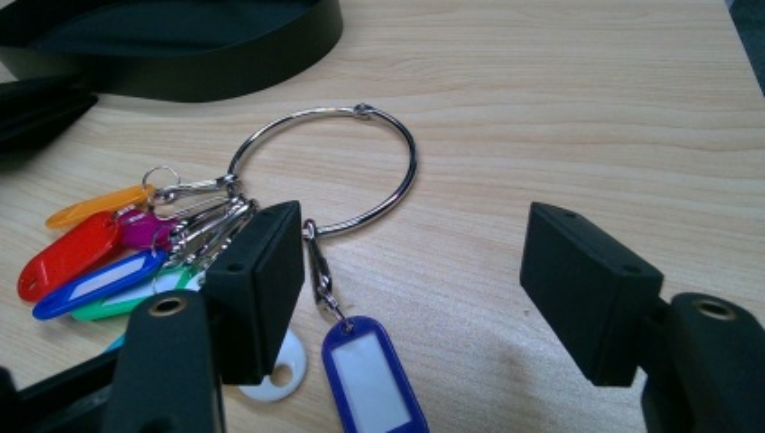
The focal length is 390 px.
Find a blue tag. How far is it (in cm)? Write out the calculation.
Pixel: (372, 370)
Edge pixels: (332, 393), (404, 369)
Size in the image = sqrt((404 - 332)^2 + (393 - 369)^2) = 76 px
Physical size: about 2.2 cm
Distance from the camera = focal length * physical size / size in the image = 390 * 2.2 / 76 = 11.3 cm
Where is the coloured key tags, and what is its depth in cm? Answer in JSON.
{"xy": [82, 262], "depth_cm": 15.3}
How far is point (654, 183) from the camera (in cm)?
15.2
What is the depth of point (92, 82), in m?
0.257
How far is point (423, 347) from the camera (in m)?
0.122
